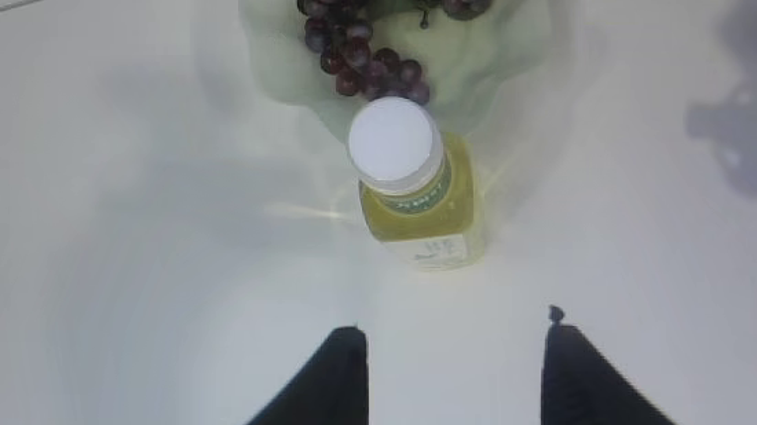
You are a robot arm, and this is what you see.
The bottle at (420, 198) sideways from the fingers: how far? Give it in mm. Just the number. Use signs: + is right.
-13
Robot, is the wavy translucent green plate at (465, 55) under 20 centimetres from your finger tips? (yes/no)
no
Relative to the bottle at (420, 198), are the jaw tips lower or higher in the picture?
lower
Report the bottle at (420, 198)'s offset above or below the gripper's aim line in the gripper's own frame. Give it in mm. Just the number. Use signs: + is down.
41
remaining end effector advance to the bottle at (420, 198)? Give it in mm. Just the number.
193
